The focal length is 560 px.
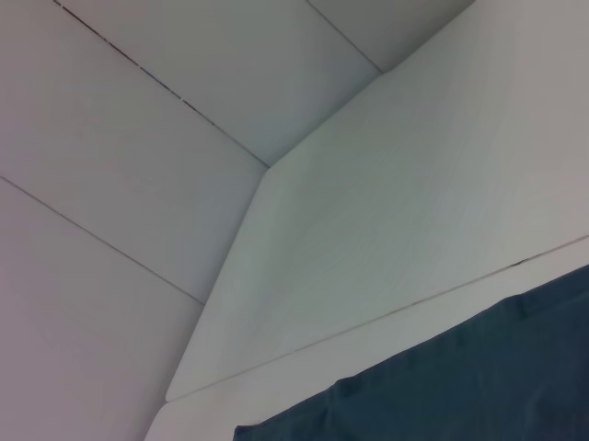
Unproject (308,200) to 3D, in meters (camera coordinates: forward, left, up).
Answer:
(0.960, -0.015, 0.039)

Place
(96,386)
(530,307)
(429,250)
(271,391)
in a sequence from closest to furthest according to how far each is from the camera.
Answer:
(530,307) < (429,250) < (271,391) < (96,386)

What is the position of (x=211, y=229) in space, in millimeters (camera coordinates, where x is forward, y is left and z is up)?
(1159, 185, -13)

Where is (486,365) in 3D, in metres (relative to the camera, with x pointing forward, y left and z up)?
(0.416, -0.138, -0.106)

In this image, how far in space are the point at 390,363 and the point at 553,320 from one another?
0.535 feet

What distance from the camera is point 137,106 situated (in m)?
1.124

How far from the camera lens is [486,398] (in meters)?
0.399

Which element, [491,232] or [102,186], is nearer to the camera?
[491,232]

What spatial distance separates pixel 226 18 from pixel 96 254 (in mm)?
483

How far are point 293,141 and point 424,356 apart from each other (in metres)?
0.805

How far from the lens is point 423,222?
0.610 meters

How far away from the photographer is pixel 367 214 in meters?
0.738

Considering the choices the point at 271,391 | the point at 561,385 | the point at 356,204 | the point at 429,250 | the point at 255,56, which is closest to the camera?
the point at 561,385

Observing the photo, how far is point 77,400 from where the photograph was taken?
0.899 metres

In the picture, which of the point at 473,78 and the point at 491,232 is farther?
the point at 473,78

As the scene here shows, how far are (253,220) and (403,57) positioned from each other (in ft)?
1.444

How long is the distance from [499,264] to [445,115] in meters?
0.308

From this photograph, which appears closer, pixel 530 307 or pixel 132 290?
pixel 530 307

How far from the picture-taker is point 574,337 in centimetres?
37.0

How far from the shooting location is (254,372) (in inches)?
28.78

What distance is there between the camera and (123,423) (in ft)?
3.058

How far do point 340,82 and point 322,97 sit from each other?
0.053 metres

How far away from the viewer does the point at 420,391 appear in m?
0.458
